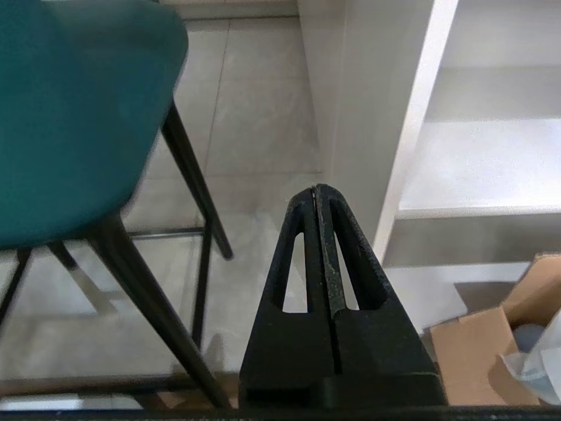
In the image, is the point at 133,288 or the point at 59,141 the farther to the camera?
the point at 133,288

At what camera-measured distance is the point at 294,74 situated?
1558mm

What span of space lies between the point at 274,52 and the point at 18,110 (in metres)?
1.595

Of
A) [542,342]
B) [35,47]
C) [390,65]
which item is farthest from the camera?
[542,342]

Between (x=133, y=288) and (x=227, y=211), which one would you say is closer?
(x=133, y=288)

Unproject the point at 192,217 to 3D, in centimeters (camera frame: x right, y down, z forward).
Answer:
(-24.3, 2.0, 104.7)

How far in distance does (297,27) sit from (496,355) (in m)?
1.723

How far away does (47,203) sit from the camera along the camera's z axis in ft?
0.935

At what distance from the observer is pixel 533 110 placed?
553 mm

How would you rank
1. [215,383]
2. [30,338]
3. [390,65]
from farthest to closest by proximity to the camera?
1. [30,338]
2. [215,383]
3. [390,65]

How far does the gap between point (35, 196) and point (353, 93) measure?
16.61 inches

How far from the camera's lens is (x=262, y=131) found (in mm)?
1303

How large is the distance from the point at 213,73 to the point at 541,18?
1242mm

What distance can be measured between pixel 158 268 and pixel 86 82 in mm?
722

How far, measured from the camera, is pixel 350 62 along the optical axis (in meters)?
0.561

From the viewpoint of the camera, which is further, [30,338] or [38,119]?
[30,338]

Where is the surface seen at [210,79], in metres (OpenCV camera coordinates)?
(-0.289, -0.537, 1.553)

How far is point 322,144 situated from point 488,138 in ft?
1.837

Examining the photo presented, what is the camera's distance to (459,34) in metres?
0.618

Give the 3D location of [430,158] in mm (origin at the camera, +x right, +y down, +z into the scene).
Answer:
(196, -68, 486)

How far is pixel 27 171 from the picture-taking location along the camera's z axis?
26.2cm

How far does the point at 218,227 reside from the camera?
834 mm

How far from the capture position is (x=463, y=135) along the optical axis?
1.699ft
